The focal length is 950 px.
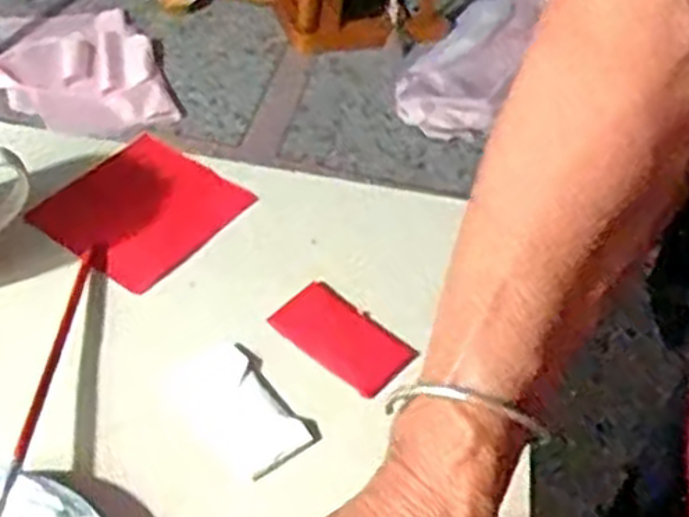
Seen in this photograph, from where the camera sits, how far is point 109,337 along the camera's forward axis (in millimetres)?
506

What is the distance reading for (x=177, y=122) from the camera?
66.78 inches

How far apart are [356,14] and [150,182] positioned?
136.2 cm

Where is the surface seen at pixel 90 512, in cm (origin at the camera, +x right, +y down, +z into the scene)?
(-11.9, 11.8, 44.3)

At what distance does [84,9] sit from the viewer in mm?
1878

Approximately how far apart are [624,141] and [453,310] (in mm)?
85

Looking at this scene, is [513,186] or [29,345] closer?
[513,186]

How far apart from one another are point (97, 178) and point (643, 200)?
14.10 inches

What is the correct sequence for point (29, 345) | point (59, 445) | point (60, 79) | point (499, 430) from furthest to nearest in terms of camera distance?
point (60, 79), point (29, 345), point (59, 445), point (499, 430)

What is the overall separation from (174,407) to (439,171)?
1210 millimetres

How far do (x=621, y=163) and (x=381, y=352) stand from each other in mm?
220

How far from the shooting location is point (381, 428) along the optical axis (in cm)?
49.3

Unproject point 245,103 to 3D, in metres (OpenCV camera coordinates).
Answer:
(-0.187, -0.289, 1.741)

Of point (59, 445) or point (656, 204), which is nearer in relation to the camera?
point (656, 204)

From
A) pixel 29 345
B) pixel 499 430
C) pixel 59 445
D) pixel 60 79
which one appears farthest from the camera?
pixel 60 79

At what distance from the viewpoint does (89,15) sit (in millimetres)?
1848

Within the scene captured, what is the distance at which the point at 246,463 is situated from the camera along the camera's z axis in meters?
0.471

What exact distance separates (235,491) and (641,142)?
9.86 inches

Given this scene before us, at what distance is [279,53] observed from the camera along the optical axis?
1.890m

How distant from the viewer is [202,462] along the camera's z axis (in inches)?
18.43

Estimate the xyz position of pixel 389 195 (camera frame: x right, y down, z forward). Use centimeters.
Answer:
(2.8, -4.1, 61.0)

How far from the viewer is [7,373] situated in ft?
1.663

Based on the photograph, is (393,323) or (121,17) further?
(121,17)
